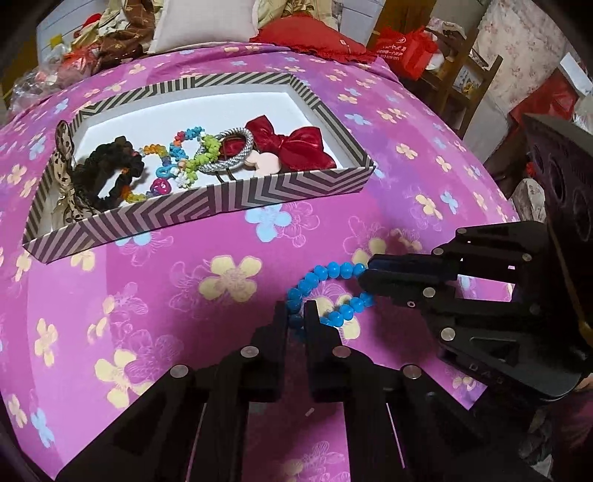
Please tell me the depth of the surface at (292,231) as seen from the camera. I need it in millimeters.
Maybe 181 mm.
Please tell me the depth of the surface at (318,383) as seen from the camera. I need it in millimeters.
Maybe 68 mm.
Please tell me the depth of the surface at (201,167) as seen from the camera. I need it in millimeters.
Maybe 182 mm.
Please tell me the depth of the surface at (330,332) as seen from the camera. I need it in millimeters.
Maybe 93 mm.
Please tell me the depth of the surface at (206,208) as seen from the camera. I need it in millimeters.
Maybe 157 mm.
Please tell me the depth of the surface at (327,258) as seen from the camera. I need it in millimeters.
Maybe 177 mm.
